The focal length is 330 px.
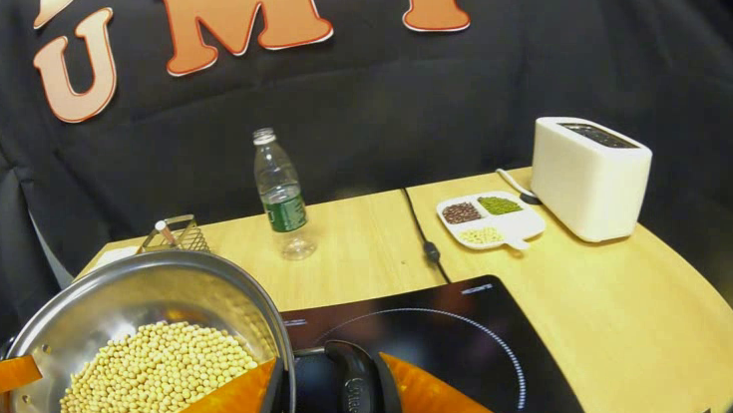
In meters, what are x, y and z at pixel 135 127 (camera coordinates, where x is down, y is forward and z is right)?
(-0.233, 0.611, -0.558)

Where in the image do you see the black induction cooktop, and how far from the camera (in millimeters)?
(461, 331), 281 millimeters

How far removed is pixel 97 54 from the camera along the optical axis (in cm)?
47.9

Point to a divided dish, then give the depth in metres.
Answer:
(489, 219), 0.527 metres

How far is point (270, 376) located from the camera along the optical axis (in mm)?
113

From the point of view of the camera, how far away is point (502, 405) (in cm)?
19.2

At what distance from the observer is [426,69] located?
0.678m

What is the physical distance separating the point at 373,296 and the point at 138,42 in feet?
2.643

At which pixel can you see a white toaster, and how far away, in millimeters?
[588,177], 381 millimeters

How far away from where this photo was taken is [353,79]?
67.1 centimetres

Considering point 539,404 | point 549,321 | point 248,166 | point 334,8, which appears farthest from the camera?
point 248,166

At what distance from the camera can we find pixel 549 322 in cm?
31.3

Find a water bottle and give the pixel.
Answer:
[281,192]

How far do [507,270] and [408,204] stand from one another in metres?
0.293

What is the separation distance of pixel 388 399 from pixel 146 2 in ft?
2.967

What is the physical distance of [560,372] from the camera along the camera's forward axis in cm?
20.5

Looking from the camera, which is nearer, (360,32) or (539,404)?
(539,404)

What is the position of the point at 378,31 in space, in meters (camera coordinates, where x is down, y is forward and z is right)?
(-0.449, 0.624, 0.041)

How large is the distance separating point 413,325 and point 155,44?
816 mm

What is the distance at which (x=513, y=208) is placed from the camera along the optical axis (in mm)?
541

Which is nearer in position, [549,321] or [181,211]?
[549,321]
